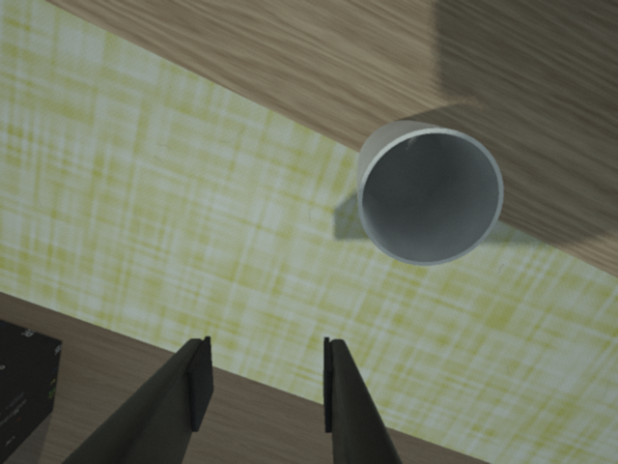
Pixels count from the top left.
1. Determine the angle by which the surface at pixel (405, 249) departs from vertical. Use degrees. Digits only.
0
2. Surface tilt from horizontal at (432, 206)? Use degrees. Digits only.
88
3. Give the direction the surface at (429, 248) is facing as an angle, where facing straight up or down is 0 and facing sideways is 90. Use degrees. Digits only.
90
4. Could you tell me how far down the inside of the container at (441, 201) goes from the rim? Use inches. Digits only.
2.3
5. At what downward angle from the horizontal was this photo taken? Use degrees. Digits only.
70
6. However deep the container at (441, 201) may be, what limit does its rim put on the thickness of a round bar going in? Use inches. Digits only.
1.5
